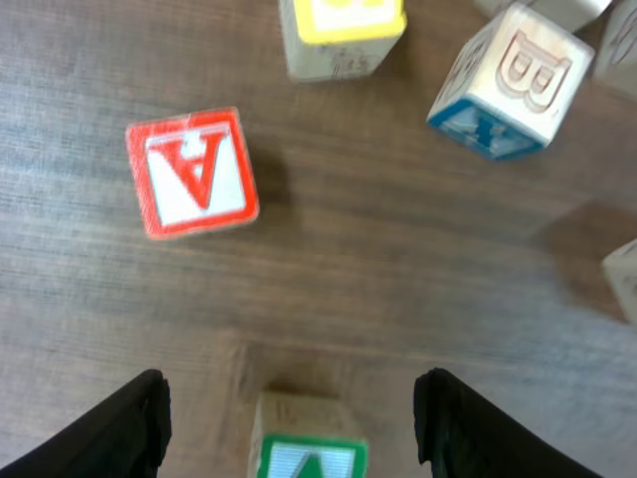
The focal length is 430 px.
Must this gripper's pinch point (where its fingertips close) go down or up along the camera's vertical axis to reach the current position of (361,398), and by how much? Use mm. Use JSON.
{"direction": "down", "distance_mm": 21}

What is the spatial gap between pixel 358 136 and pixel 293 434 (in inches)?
3.80

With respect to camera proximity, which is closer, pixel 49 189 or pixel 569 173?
pixel 49 189

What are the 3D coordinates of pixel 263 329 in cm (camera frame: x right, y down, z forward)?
(-1.9, 3.1, 14.4)

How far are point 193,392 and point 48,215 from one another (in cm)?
7.4

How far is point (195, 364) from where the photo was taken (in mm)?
141

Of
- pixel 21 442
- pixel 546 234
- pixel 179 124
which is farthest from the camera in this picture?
pixel 546 234

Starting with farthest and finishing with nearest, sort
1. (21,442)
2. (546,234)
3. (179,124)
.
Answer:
1. (546,234)
2. (21,442)
3. (179,124)

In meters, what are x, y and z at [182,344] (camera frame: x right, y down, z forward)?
(-0.045, 0.035, 0.140)

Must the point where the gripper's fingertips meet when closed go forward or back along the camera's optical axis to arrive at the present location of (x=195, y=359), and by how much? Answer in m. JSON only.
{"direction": "forward", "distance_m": 0.046}

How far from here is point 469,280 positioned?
0.510ft

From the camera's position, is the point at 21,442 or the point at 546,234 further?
the point at 546,234

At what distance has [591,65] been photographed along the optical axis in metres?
0.16

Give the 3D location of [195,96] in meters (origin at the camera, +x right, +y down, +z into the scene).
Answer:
(-0.041, -0.047, 0.141)

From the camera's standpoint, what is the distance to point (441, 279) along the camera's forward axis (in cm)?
15.4

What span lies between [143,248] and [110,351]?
35 mm

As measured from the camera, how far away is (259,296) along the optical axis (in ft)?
0.47

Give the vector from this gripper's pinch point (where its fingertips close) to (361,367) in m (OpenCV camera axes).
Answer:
(0.020, 0.010, 0.054)

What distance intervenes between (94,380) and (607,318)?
18.3cm

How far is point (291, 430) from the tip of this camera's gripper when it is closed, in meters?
0.03

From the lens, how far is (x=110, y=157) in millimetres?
137

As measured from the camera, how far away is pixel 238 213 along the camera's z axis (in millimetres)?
113

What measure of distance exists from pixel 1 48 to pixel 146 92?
0.153 ft

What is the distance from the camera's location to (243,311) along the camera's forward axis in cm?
14.3

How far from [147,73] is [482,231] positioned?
0.415ft

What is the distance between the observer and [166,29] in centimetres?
13.9
